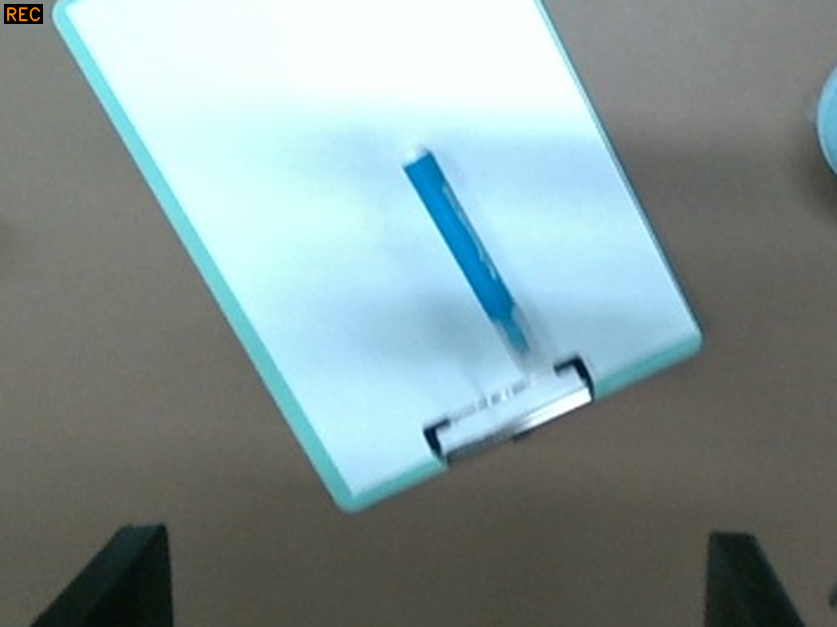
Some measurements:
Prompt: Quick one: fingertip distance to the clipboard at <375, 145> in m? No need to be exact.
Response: 0.33

